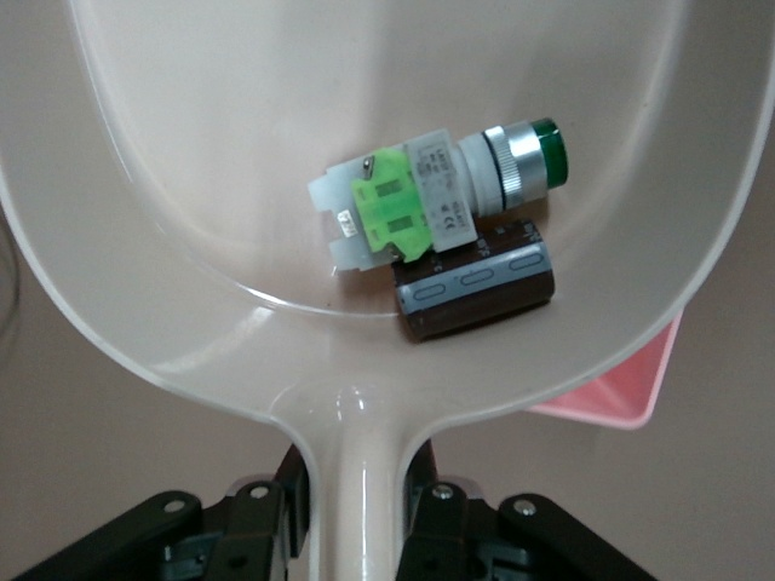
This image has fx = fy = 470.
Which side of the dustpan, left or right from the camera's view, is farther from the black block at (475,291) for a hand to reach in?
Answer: Left
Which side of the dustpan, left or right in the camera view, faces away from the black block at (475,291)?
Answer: Left
